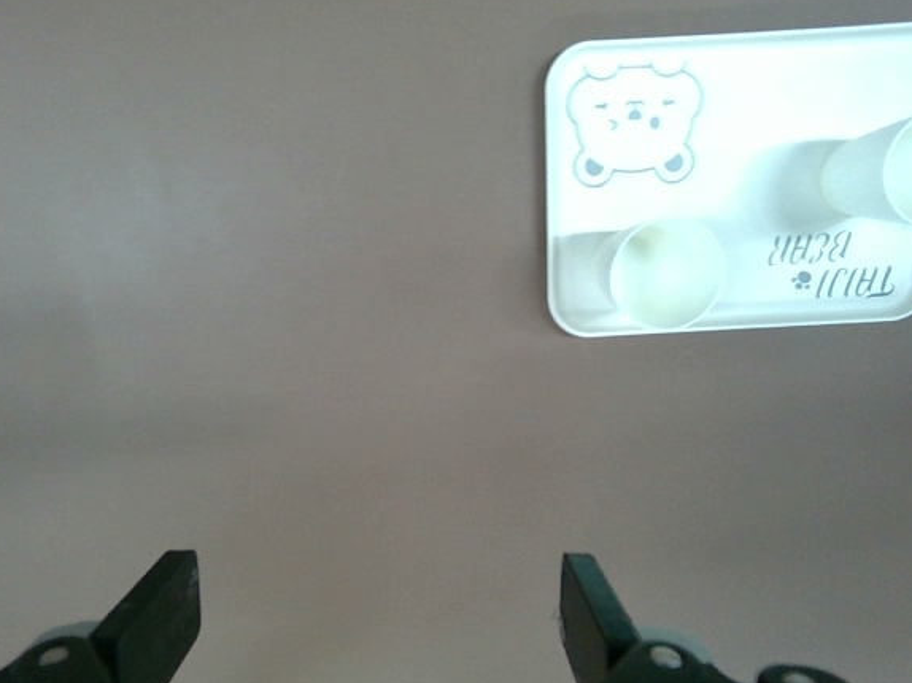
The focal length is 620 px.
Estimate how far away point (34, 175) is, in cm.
48.1
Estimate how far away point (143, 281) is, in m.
0.498
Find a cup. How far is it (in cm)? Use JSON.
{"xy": [869, 180], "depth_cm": 41.7}
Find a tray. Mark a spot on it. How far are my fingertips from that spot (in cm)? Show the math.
Where the fingertips would meet: pixel (379, 586), depth: about 16.4 cm
Tray: pixel (742, 115), depth: about 46.7 cm
Forward = object depth - fingertip depth = 46.7 - 16.4 = 30.3 cm
Right of the fingertips: about 25.9 cm
Down from the fingertips: about -24.5 cm
Straight-line distance = sqrt(forward^2 + right^2 + down^2) = sqrt(30.3^2 + 25.9^2 + (-24.5)^2) = 46.8 cm
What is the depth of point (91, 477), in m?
0.533
